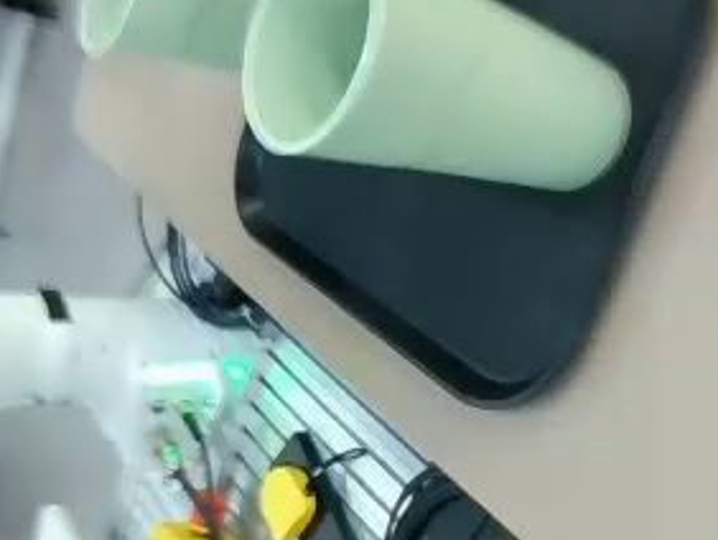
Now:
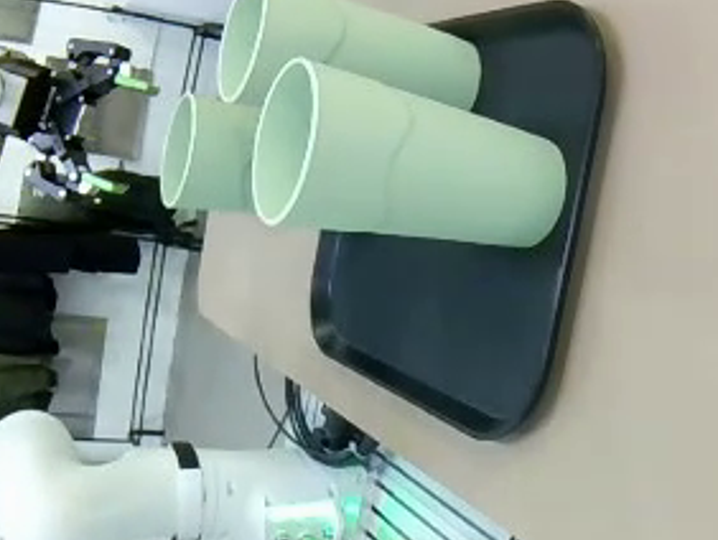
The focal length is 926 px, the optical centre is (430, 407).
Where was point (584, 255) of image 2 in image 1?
[639, 223]
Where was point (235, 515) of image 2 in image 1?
[107, 376]
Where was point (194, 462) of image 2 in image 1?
[65, 313]
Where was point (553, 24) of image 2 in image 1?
out of view
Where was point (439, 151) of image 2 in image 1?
[508, 83]
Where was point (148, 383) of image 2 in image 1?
out of view
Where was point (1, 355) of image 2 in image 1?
out of view
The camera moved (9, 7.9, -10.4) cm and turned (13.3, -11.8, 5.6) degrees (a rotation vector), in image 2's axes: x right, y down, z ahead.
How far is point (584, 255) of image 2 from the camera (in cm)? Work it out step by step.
Same point in image 1: (639, 223)
Lens distortion: small
With the camera's turn undone = (639, 223) rotated by (-13.3, 11.8, -5.6) degrees = (836, 406)
Disparity in x = 836 - 584 = 252 px
Pixels from centre = 836 - 430 = 406 px
Depth = (focal length * move right - pixels from centre * move ahead) / disparity = (926 * 9 - 406 * (-10.4)) / 252 = (8334 - (-4222.4)) / 252 = 12556.4 / 252 = 49.8 cm
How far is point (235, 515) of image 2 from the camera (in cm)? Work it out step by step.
Same point in image 1: (107, 376)
Lens distortion: too large to triangulate
Depth by eye: about 100.6 cm
